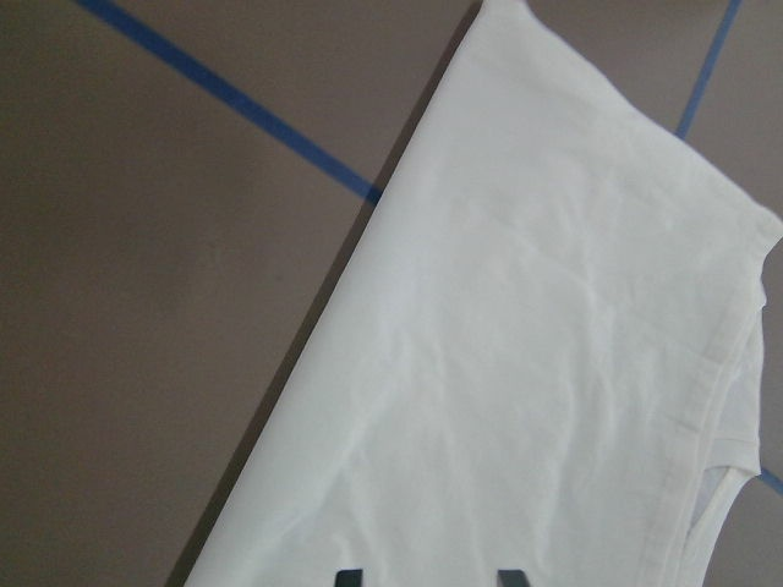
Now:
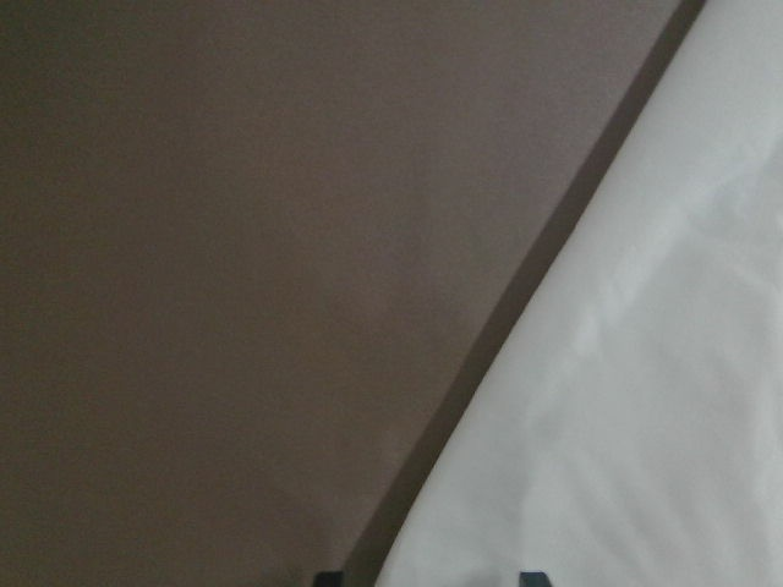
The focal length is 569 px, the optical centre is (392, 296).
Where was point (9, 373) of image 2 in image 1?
out of view
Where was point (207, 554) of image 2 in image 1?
out of view
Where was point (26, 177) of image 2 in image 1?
out of view
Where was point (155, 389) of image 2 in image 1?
out of view
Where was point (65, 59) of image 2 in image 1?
out of view
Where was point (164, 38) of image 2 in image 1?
out of view
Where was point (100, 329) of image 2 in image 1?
out of view
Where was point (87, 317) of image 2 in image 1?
out of view
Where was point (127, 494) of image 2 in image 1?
out of view
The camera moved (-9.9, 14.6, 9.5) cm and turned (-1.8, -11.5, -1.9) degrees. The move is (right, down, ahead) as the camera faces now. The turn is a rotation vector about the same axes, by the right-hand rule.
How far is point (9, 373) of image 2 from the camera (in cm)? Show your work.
Same point in image 1: out of view, so can't triangulate
Estimated depth ≈ 14.8 cm
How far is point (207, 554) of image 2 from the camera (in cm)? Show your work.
Same point in image 1: out of view, so can't triangulate
Estimated depth ≈ 16.1 cm
